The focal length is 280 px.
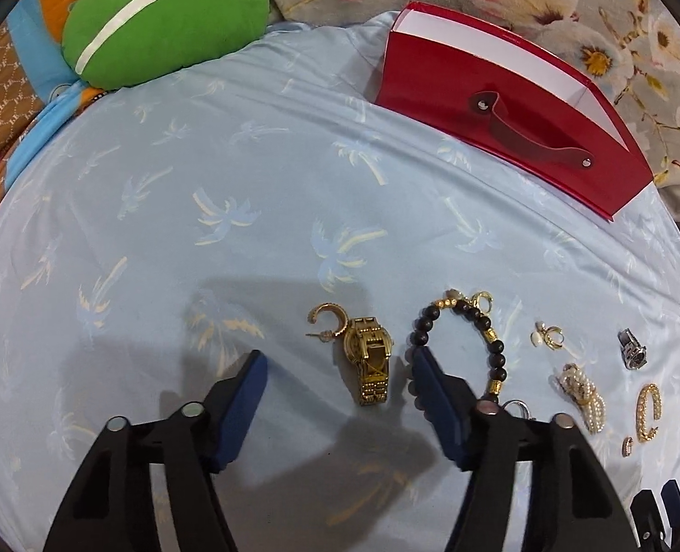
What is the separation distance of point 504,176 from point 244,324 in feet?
0.766

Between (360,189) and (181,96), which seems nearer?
(360,189)

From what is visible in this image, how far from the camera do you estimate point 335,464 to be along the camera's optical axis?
0.339 feet

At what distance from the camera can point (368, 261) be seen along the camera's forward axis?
0.155 m

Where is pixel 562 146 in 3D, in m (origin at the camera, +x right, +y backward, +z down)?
(0.217, -0.189, -0.126)

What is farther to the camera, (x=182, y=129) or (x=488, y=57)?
(x=182, y=129)

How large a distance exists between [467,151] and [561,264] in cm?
12.7

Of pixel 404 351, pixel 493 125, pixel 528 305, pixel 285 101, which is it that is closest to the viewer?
pixel 404 351

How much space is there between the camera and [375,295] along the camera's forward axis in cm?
14.5

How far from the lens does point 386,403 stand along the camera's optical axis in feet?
0.390

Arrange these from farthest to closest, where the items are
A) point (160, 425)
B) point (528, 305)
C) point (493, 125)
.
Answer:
point (493, 125), point (528, 305), point (160, 425)

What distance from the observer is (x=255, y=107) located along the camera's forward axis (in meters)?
0.223

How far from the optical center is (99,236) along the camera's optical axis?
143 mm

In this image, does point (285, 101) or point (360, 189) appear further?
point (285, 101)

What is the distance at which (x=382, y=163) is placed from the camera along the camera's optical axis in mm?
197

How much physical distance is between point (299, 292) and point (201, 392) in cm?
7.0

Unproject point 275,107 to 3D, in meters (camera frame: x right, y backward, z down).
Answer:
(-0.059, -0.225, -0.157)

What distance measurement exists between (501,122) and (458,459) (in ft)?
0.753

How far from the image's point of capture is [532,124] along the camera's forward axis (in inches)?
7.41

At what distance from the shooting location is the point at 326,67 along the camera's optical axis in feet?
0.898

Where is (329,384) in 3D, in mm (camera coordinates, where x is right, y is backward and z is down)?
(-5, -121, 49)

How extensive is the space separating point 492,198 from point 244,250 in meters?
0.181

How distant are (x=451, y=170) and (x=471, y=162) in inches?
1.31
